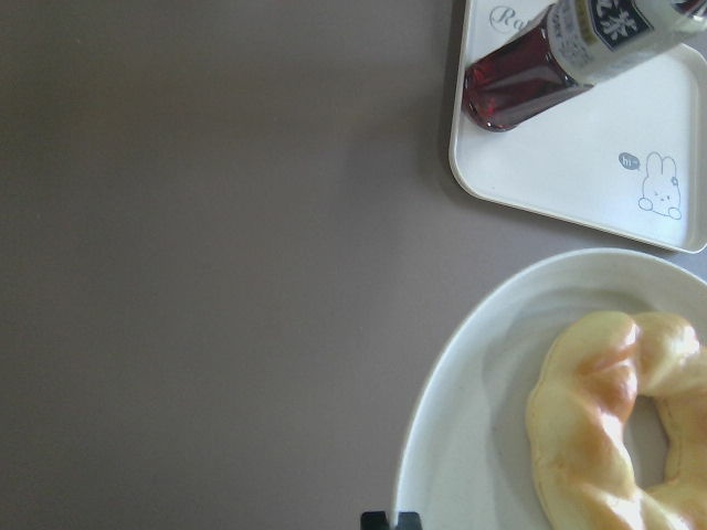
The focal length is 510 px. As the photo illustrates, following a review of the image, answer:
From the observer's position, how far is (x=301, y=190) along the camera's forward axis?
365mm

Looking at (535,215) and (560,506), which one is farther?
(535,215)

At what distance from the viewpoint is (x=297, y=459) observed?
0.345 m

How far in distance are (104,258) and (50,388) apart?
0.263 ft

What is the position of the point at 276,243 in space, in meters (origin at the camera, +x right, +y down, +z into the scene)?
(-0.053, -0.017, 0.354)

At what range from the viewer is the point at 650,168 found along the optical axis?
505 mm

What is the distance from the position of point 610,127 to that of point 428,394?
42.2 centimetres

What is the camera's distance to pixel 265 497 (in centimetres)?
33.5

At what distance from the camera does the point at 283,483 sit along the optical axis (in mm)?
340

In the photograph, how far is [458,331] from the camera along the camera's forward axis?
0.181m

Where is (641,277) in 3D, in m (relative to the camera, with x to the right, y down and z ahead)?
(0.114, 0.004, 0.203)

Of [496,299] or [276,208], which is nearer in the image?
[496,299]

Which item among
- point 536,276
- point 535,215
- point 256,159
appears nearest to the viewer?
point 536,276

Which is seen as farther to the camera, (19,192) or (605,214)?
(605,214)

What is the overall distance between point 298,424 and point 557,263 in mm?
219

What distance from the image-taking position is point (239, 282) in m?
0.342

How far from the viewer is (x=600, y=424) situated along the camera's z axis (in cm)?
17.4

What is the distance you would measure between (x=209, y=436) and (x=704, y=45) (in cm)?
63.8

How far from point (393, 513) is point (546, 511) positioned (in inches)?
2.24

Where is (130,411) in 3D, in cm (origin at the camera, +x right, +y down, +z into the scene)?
(-13.4, 8.6, 31.0)

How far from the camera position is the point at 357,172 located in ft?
1.256

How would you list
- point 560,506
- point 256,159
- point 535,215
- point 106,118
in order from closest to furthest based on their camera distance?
point 560,506 → point 106,118 → point 256,159 → point 535,215

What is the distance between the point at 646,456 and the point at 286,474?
0.222 m
